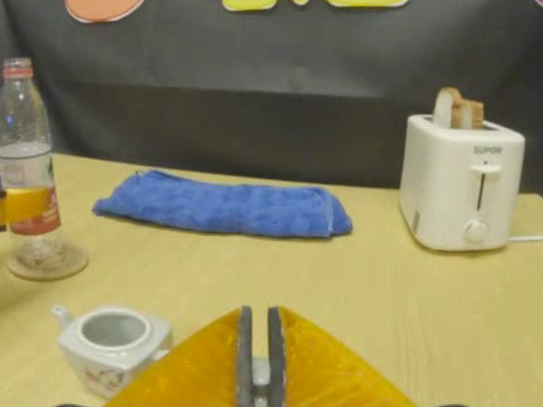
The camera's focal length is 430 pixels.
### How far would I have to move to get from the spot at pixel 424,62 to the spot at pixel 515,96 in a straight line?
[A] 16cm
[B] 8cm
A

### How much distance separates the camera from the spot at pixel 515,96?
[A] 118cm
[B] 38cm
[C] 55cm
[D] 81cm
C

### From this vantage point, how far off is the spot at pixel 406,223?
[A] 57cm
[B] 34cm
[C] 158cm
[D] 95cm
A

